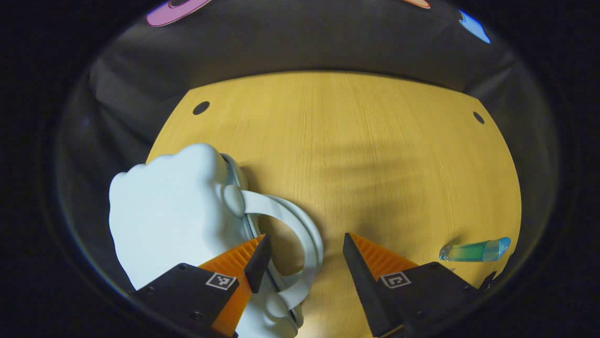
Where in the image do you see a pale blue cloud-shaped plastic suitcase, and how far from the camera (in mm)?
(170, 212), 120 mm

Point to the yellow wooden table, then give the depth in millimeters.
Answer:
(364,149), 265 millimeters

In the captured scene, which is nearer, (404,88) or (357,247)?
(357,247)

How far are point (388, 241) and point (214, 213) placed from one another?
0.750 feet

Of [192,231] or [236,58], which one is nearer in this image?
[192,231]

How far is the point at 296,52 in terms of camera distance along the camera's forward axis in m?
0.315

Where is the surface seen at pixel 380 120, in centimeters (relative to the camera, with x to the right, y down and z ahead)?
(15.5, -10.6, 28.7)

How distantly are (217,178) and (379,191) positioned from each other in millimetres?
220

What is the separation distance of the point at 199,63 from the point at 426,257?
70.8 cm

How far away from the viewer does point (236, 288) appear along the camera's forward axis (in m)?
0.062

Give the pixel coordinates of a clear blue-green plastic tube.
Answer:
(474, 250)

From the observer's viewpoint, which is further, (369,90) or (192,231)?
(369,90)

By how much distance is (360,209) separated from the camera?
0.227 meters

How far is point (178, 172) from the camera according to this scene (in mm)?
134

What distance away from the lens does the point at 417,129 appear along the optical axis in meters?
0.271

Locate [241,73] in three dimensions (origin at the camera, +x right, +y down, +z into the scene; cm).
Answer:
(-16.4, -30.1, 37.6)

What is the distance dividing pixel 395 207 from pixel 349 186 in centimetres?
8.3

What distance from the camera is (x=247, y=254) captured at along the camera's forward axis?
0.104 m

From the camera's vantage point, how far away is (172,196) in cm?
12.5

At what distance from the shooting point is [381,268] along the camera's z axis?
0.251 feet
